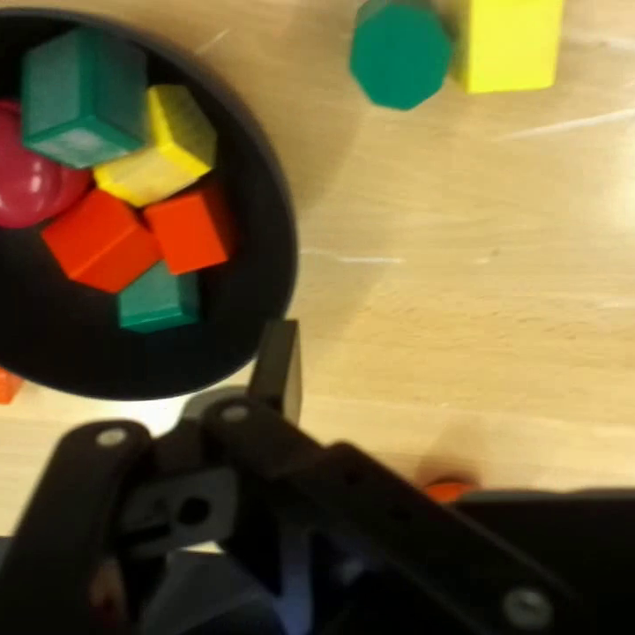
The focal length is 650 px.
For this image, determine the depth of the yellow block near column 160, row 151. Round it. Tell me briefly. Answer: Roughly 10 in from the viewpoint.
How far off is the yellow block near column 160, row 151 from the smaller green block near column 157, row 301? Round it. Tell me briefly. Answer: Just about 3 in.
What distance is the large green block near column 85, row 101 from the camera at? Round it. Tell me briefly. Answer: Roughly 9 in from the viewpoint.
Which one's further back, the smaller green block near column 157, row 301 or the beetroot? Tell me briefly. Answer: I'd go with the smaller green block.
